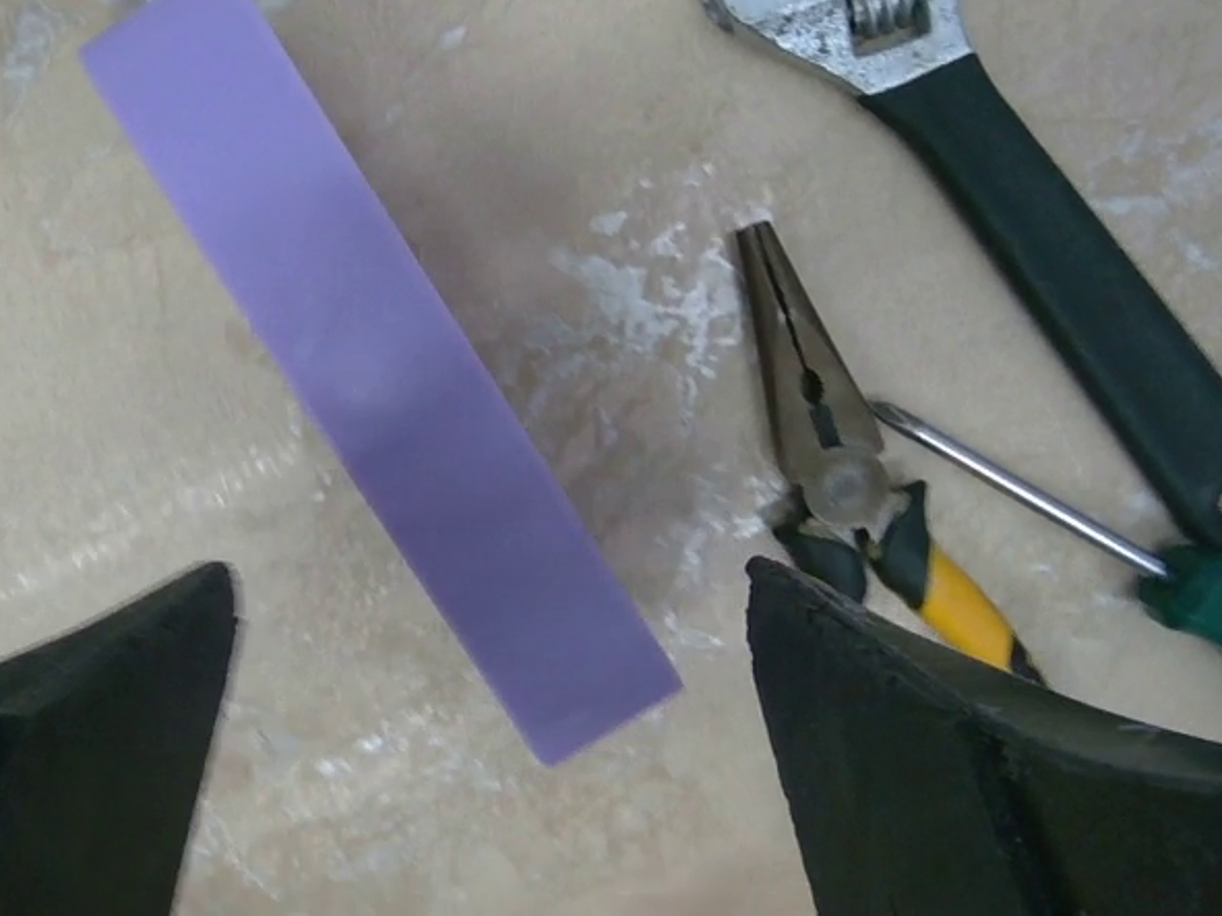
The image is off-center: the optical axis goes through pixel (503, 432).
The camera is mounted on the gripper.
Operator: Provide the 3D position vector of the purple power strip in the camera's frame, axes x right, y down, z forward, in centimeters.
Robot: (-5.4, -6.3, 15.6)
